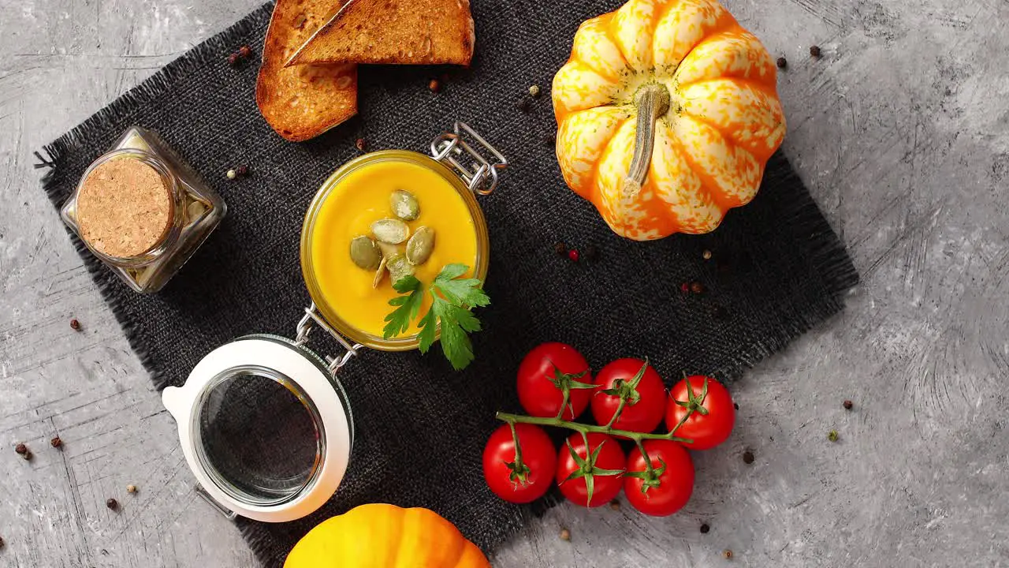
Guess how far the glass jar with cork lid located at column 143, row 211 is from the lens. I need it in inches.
20.6
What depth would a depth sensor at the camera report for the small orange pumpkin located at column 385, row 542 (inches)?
20.0
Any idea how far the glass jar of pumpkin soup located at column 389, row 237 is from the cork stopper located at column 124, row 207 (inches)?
5.6
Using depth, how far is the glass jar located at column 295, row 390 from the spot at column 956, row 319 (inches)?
14.0
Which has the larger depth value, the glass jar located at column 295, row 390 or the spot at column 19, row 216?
spot at column 19, row 216
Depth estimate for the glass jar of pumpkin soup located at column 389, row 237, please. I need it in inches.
19.4
